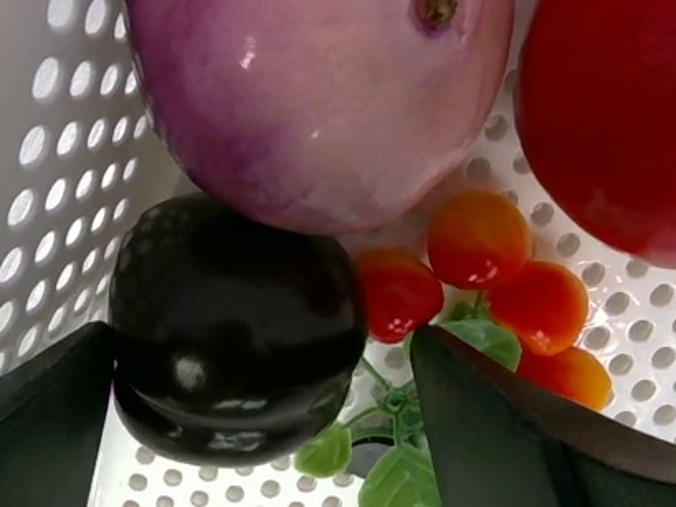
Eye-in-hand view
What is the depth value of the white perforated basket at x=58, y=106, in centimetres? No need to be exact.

11

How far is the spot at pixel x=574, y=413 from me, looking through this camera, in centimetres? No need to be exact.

10

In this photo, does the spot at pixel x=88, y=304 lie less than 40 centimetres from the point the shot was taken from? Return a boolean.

true

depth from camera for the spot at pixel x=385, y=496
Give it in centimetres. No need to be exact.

17

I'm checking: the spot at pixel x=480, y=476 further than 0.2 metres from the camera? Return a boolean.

false

